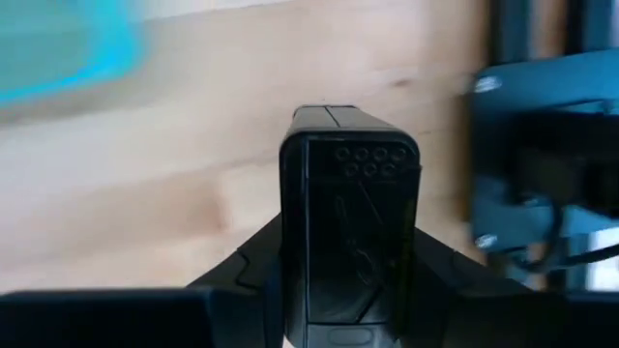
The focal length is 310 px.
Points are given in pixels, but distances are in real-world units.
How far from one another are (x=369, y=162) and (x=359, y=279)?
0.028 m

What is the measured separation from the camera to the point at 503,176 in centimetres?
19.7

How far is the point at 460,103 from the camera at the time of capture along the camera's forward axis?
0.214 meters

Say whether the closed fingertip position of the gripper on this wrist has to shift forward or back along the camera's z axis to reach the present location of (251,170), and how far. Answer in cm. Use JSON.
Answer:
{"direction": "forward", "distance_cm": 10.0}

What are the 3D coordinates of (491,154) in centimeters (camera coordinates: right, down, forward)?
(11.7, -1.2, 20.0)

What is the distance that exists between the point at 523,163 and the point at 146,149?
225 mm

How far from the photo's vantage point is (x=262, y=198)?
215 mm

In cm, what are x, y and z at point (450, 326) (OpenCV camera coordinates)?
(2.7, 3.0, 6.0)

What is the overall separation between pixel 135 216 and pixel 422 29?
0.222 metres

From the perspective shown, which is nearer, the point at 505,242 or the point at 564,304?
the point at 564,304

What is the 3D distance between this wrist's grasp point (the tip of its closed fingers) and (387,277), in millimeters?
37

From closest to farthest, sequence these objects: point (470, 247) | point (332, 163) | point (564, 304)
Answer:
point (564, 304)
point (332, 163)
point (470, 247)

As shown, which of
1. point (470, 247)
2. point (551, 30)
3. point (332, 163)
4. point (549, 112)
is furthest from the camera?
point (470, 247)

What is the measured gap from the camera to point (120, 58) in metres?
0.184

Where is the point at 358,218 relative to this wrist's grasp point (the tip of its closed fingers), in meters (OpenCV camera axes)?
(0.001, -0.008, -0.039)

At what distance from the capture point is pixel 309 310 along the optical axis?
75 millimetres

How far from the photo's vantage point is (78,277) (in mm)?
214

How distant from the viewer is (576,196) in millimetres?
152

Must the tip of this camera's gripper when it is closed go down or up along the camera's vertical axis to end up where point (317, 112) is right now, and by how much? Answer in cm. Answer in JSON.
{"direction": "up", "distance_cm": 3.7}

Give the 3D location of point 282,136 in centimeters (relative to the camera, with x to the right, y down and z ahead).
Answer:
(-1.7, -2.4, 20.6)

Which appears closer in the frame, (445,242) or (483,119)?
(483,119)

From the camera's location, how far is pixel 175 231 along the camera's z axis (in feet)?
0.702

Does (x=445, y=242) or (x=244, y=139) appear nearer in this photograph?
(x=244, y=139)

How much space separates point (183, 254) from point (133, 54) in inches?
5.22

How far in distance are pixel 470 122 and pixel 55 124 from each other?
254 mm

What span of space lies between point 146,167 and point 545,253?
27.1cm

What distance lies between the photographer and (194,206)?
21.1 centimetres
